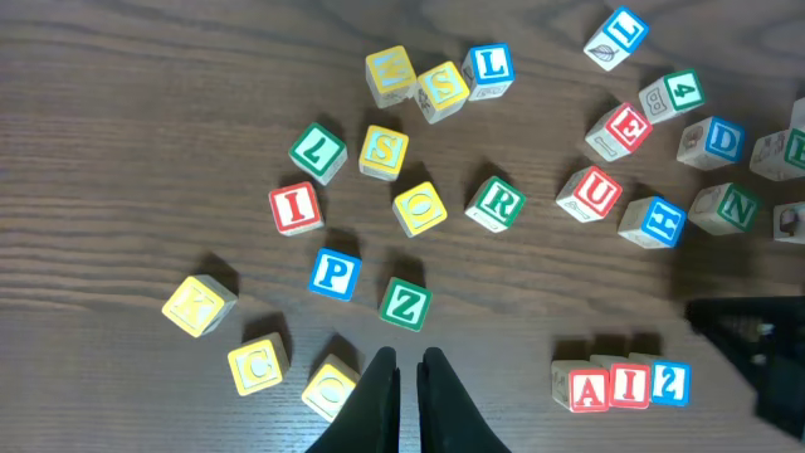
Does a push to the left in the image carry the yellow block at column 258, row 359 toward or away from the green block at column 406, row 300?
away from
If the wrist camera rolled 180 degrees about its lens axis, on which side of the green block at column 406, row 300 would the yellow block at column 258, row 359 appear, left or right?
right
